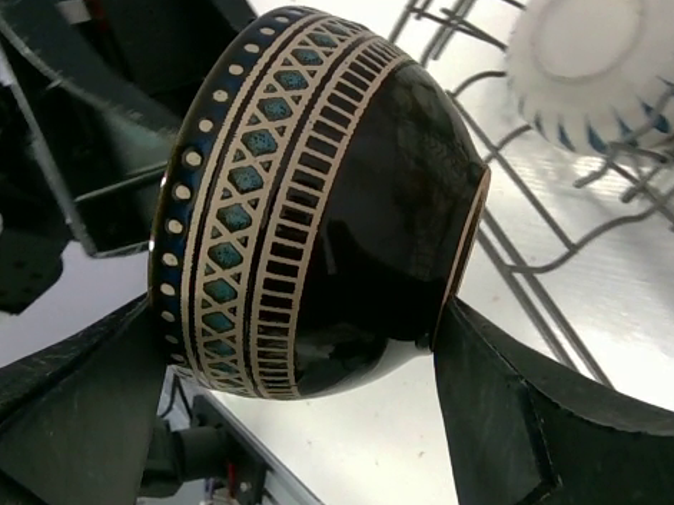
Relative to the camera, the spot at x=243, y=169 sits at a depth of eleven centimetres.
The spot at x=573, y=474 has a depth from the camera of seven centimetres.
Comparing the spot at x=268, y=89 and the spot at x=513, y=482, the smaller distance from the camera belongs to the spot at x=513, y=482.
Relative to the camera, the spot at x=644, y=372 sits at a depth of thirty-two centimetres.
